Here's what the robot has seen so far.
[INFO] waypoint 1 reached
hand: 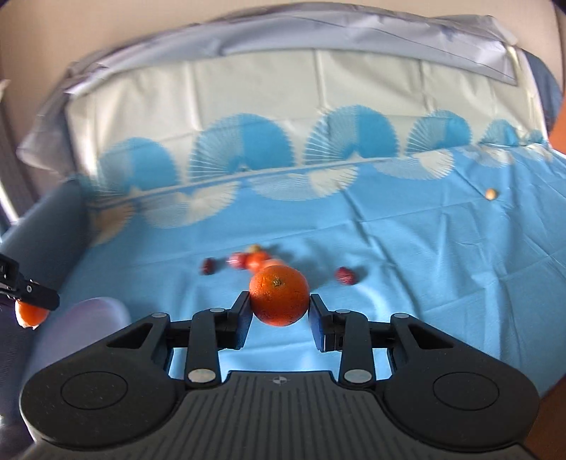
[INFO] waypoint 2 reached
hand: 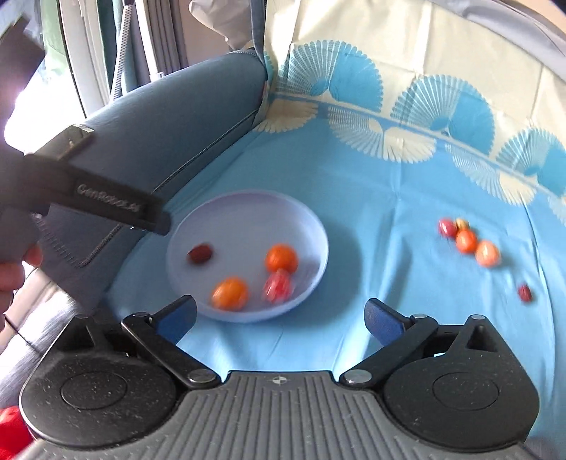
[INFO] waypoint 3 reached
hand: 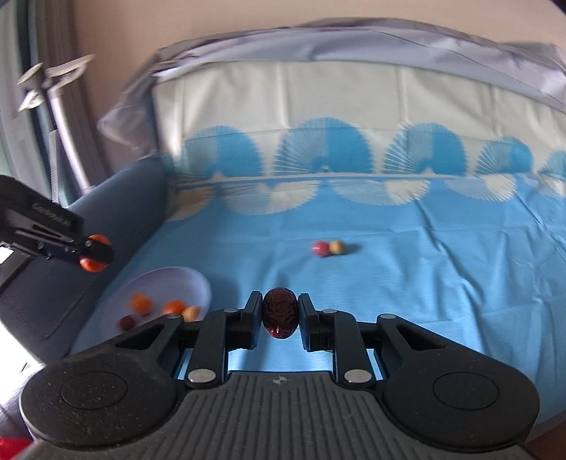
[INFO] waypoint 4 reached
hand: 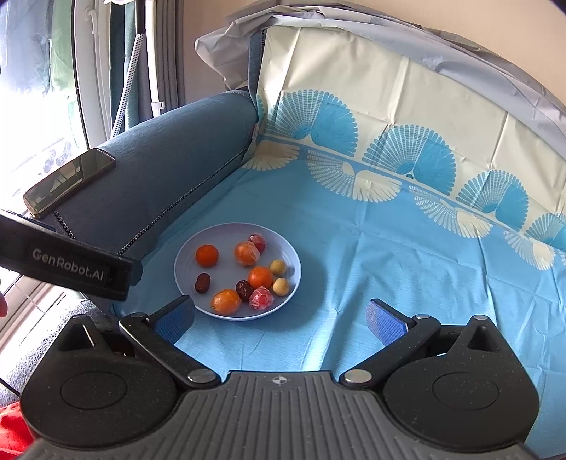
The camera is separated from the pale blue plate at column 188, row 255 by 16.1 in.
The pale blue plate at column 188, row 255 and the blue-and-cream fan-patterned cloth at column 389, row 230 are 15.8 in apart.
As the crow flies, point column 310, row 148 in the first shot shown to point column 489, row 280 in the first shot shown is 20.0 in.
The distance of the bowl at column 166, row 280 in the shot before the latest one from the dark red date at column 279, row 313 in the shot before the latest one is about 15.1 in.
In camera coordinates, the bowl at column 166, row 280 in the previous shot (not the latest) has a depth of 17.5 in.
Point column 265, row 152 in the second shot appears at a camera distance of 19.4 in.
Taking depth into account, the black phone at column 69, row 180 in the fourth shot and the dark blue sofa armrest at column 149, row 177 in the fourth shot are 5.6 in apart.
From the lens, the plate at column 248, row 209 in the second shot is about 14.6 in away.
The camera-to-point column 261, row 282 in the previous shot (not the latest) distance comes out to 16.8 in.
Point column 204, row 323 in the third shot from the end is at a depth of 10.5 in.
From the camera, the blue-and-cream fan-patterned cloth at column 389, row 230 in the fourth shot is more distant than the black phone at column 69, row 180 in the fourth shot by 9.5 in.
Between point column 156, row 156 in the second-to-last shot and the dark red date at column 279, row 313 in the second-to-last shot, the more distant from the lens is point column 156, row 156 in the second-to-last shot.
